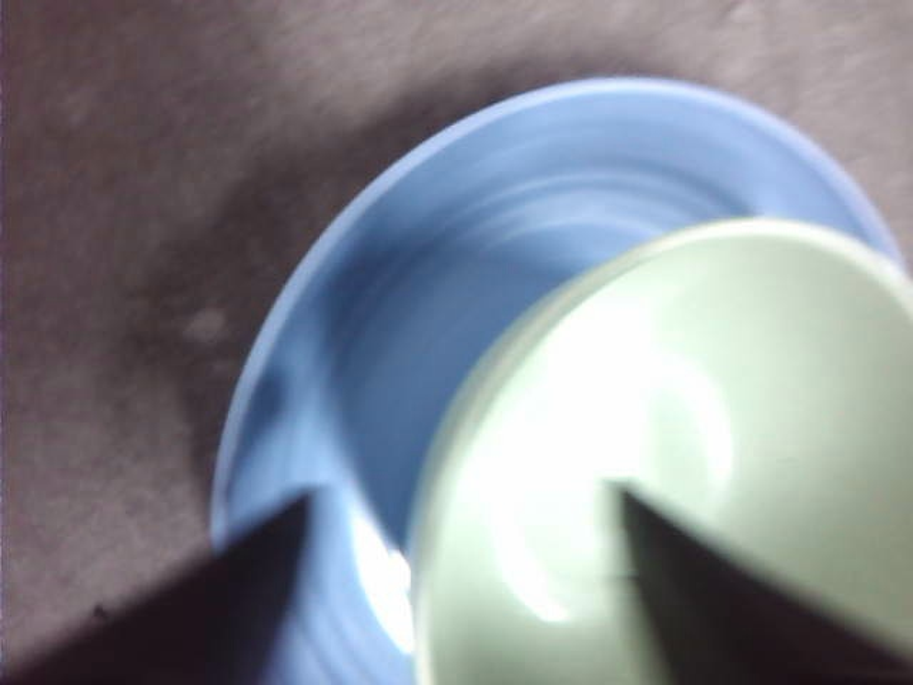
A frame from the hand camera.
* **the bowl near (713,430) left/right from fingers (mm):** right: 67
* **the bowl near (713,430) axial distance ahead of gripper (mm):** 54
